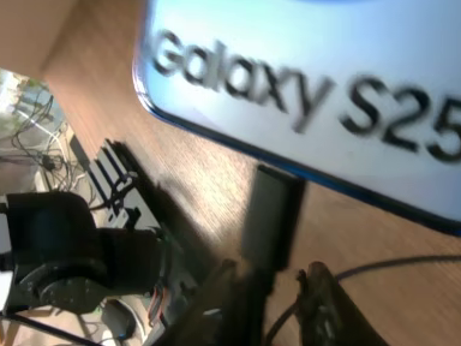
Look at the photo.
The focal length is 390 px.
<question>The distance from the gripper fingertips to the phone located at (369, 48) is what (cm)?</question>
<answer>My estimate: 6.3 cm.</answer>
